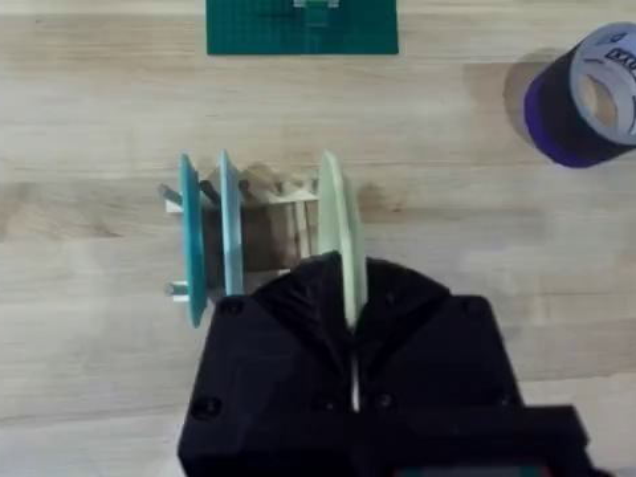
dish rack position in the image: column 251, row 232
straight-line distance the point at column 11, row 341 to the point at column 122, row 101: 203 mm
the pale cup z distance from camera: Pale cup not found
